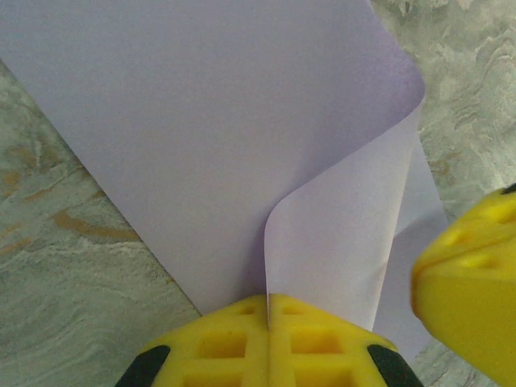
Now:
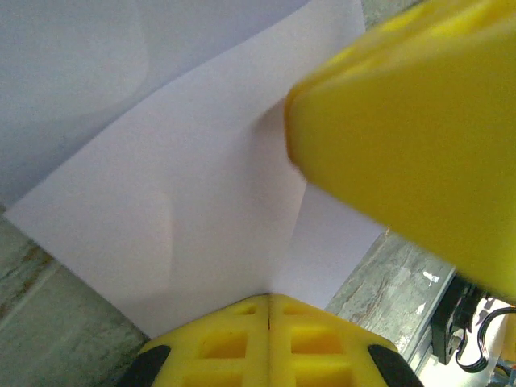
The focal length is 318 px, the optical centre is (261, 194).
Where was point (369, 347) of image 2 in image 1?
on the gripper
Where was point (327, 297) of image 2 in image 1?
hidden
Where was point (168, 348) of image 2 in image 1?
on the gripper
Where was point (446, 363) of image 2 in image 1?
out of view
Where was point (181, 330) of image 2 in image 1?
on the gripper
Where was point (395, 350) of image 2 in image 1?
on the gripper
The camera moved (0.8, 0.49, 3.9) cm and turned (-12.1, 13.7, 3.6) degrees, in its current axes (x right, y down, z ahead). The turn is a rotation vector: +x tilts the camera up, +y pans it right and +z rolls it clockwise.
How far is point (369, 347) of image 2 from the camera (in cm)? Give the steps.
In image 1: it moves with the camera, so can't triangulate
Depth ~ 6.1 cm
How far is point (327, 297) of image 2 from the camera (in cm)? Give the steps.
In image 1: hidden, so can't triangulate
Depth ~ 11.8 cm
